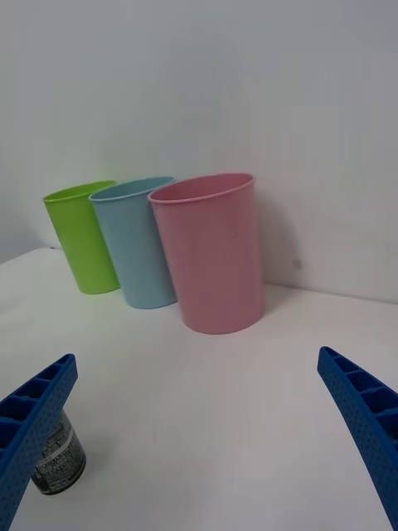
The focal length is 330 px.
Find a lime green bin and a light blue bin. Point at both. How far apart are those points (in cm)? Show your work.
Lime green bin: at (84, 236), depth ≈ 67.6 cm
Light blue bin: at (141, 241), depth ≈ 57.1 cm
Difference in the image plane ≈ 13.8 cm
Depth difference = 67.6 − 57.1 = 10.5 cm
Total distance = √(difference in the image plane² + depth difference²) = √(13.8² + 10.5²) = 17.3 cm
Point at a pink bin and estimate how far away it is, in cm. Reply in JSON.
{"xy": [215, 250], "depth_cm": 46.0}
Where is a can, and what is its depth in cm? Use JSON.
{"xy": [63, 462], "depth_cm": 32.0}
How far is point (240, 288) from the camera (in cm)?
49.4
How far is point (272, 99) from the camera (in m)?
0.482
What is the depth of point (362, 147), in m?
0.441
